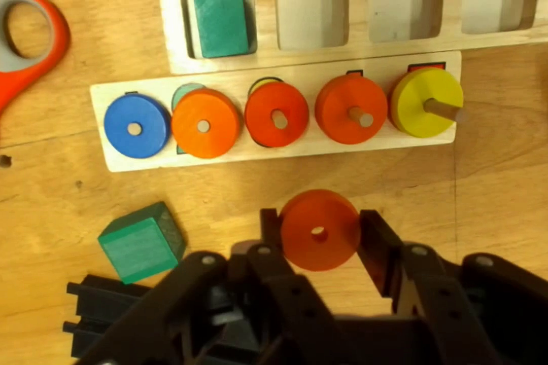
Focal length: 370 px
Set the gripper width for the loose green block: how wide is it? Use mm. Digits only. 48
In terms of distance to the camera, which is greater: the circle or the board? board
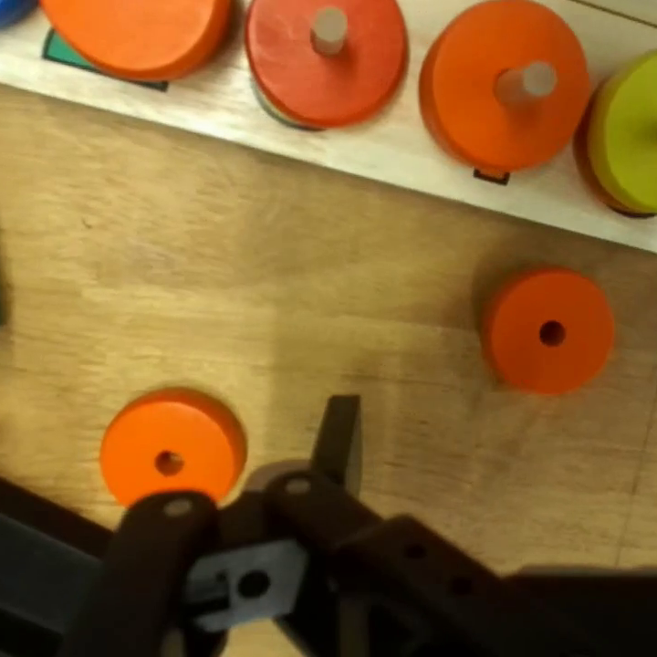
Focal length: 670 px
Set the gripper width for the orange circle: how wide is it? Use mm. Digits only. 38
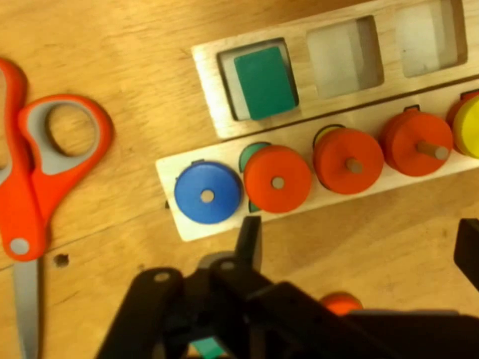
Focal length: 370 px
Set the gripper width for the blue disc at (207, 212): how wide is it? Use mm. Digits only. 38
